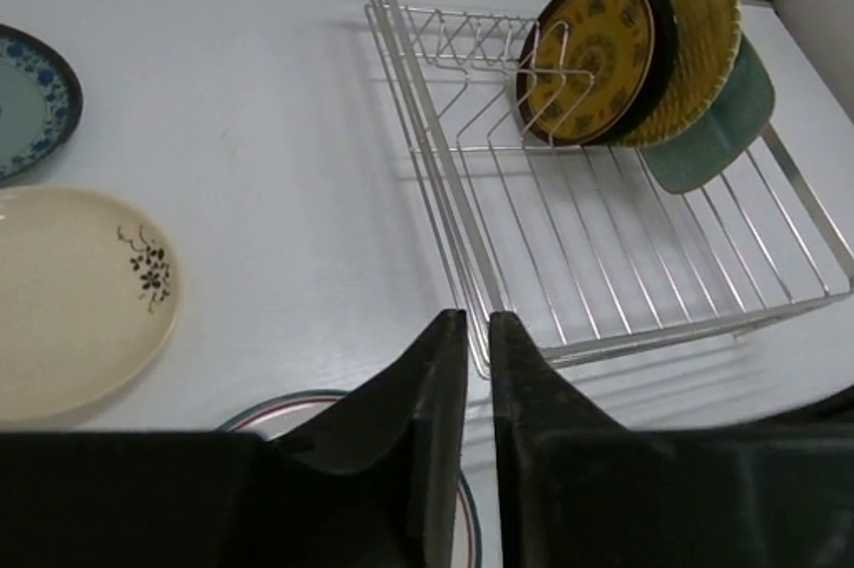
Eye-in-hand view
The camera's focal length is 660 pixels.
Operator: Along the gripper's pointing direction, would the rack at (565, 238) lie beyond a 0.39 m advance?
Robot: No.
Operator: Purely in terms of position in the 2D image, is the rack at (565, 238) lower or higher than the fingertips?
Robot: Higher.
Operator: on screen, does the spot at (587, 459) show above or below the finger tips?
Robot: Below.
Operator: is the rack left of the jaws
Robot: No.
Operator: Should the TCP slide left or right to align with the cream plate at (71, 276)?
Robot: Left.
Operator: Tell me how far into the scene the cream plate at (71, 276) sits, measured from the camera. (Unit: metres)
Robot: 0.396 m.
